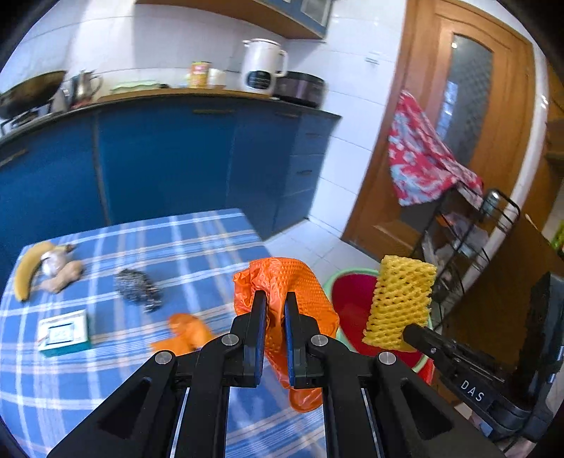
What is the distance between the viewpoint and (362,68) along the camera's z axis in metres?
0.92

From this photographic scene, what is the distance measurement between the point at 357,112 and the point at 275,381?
53.56 inches

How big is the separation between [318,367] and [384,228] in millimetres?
1375

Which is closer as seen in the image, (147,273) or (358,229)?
(147,273)

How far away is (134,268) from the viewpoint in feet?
0.93

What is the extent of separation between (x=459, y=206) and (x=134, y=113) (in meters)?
1.47

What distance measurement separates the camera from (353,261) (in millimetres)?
1325

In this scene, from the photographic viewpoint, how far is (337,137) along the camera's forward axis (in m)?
1.23

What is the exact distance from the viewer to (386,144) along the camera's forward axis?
1039 millimetres

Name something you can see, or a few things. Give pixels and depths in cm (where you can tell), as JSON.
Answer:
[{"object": "steel scourer", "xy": [138, 287], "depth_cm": 22.8}, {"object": "yellow sleeve", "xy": [400, 303], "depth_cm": 16.4}, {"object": "banana", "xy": [25, 271]}, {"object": "small box", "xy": [63, 333]}, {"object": "blue checked tablecloth", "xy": [197, 247], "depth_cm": 35.5}, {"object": "orange scrap", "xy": [187, 331], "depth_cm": 21.2}]

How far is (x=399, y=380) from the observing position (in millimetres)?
52

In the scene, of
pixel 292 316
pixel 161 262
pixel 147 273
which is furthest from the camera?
pixel 161 262

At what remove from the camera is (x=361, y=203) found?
1296 millimetres

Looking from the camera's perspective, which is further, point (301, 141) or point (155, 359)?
point (301, 141)

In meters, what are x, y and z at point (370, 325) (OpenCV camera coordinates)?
(0.085, 0.078, 0.175)

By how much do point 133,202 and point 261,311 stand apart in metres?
0.64

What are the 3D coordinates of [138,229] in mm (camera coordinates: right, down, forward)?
(-266, -21, 358)

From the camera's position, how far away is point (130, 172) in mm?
496
